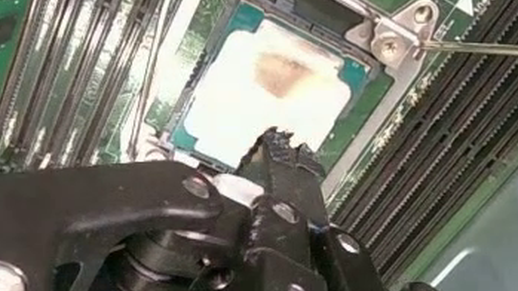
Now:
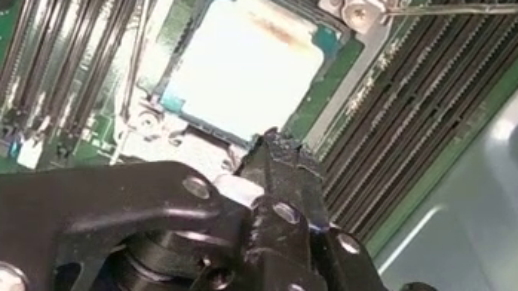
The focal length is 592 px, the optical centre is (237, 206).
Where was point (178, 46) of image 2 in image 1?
[191, 80]
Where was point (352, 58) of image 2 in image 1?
[380, 93]
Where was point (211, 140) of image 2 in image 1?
hidden
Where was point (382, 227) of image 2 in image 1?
[407, 269]
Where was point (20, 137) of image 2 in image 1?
hidden
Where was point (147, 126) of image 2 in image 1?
hidden
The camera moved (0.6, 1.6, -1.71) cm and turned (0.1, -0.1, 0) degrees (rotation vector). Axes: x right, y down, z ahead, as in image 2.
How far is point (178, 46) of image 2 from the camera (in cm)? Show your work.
In image 1: (191, 80)
Lens distortion: small
Corrected for the turn = (191, 80) rotated by (-0.1, 0.1, 0) degrees = (192, 81)
Disparity in y = 81 - 46 = 35 px
Pixels from centre = 81 - 206 = -125 px
Depth = (focal length × move down - pixels from centre × move ahead) / disparity = (592 × 1.6 - (-125) × (-1.71)) / 35 = (947.2 - 213.75) / 35 = 733.45 / 35 = 21.0 cm
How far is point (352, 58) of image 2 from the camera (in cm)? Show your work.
In image 1: (380, 93)
Lens distortion: small
Corrected for the turn = (380, 93) rotated by (-0.1, 0.1, 0) degrees = (381, 94)
Disparity in y = 94 - 58 = 36 px
Pixels from centre = 94 - 206 = -112 px
Depth = (focal length × move down - pixels from centre × move ahead) / disparity = (592 × 1.6 - (-112) × (-1.71)) / 36 = (947.2 - 191.52) / 36 = 755.68 / 36 = 21.0 cm
